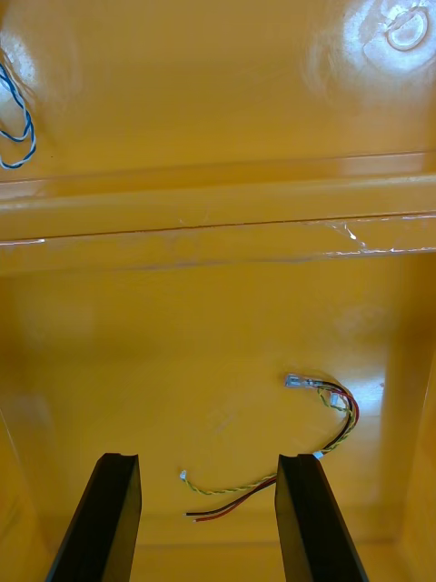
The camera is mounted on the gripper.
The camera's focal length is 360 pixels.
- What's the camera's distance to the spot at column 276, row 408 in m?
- It's roughly 0.252 m from the lens.
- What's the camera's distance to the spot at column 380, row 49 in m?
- It's roughly 0.173 m from the lens.
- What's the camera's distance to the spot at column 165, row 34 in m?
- It's roughly 0.170 m from the lens.
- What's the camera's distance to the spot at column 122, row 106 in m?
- It's roughly 0.182 m from the lens.
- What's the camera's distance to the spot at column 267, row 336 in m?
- It's roughly 0.231 m from the lens.
